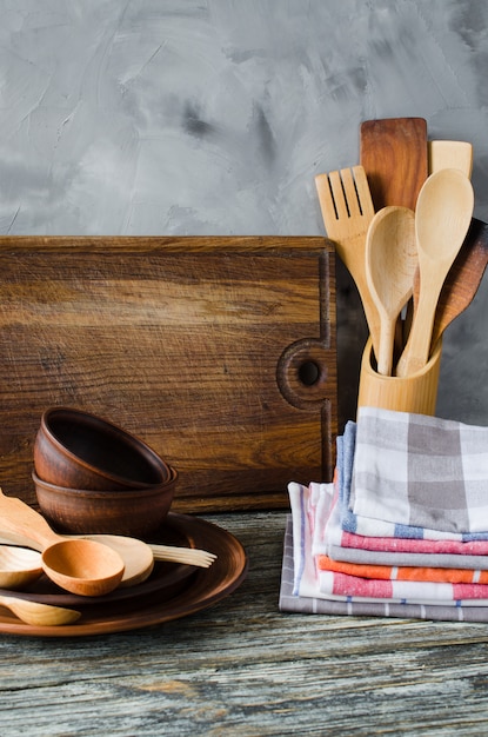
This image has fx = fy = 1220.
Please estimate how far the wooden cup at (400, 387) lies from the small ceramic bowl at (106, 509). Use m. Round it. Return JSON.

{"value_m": 0.3}

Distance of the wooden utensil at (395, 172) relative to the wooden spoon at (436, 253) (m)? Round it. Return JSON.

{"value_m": 0.1}

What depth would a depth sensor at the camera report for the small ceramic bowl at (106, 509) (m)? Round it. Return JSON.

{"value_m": 1.0}

